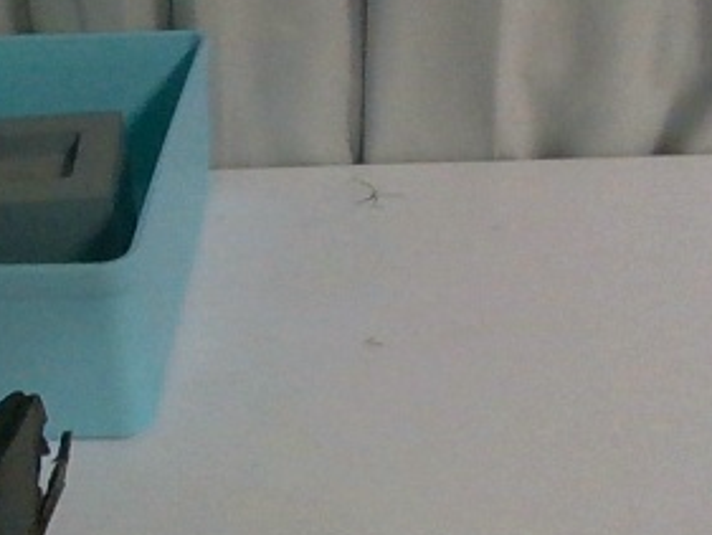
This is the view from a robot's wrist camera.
[request] Where along the depth axis is point (84,363), counting from the camera? Reply in plain English.
[reply] Around 0.433 meters.
[request] Could you estimate how far point (426,26) is from the camera? Reply in plain English.
[reply] The camera is 0.596 meters from point (426,26).
[request] Is point (578,434) more than 0.8 meters from where the picture was taken? Answer yes or no.
[reply] no
